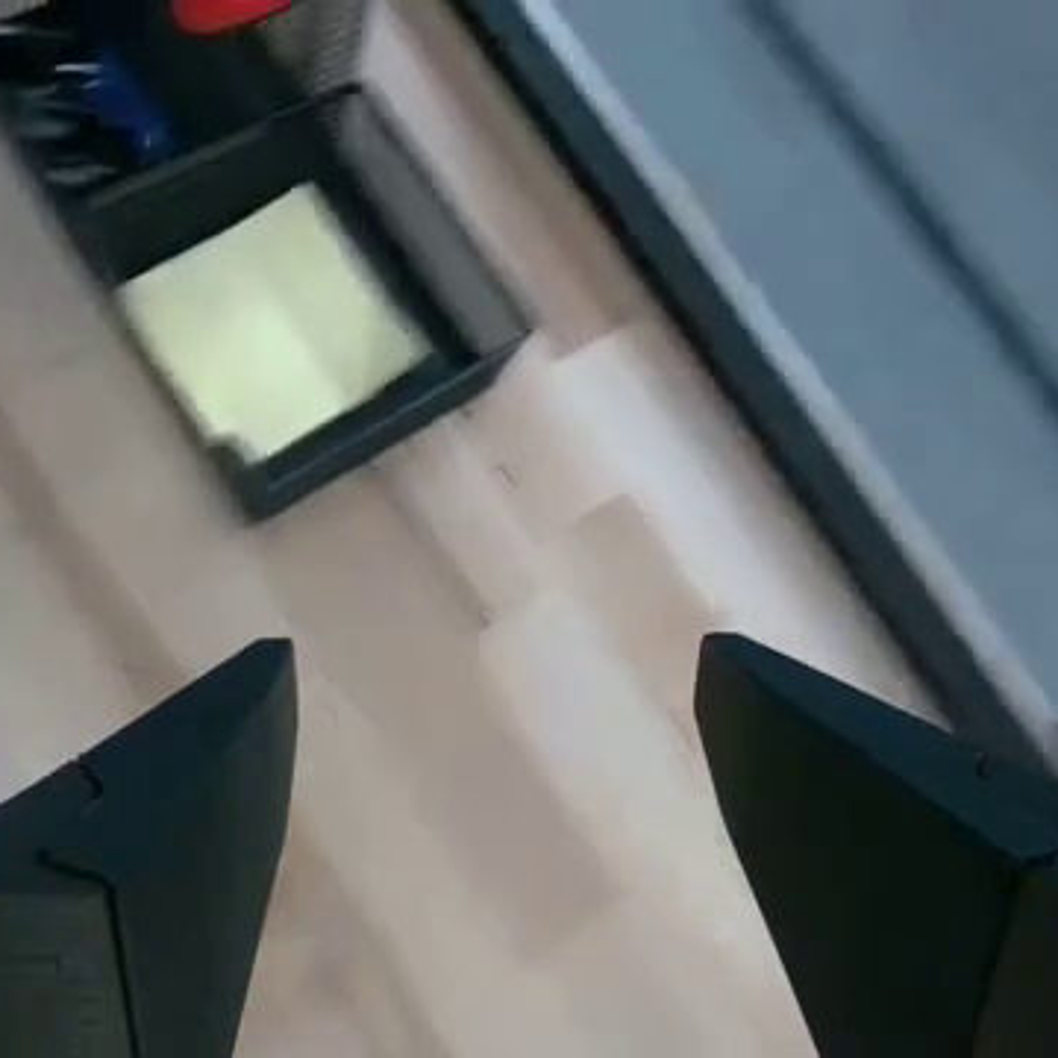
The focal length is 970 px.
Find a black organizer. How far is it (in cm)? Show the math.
Position in the image: (286, 127)
Edges: (95, 277), (387, 112)
Apparent span = √((387 − 95)² + (277 − 112)²) = 335 px
Physical span ≈ 10.9 cm
Depth = focal length × physical span / apparent span = 970 × 10.9 / 335 = 31.6 cm
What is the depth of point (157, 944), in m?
0.065
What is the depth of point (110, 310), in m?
0.325
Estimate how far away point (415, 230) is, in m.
0.332
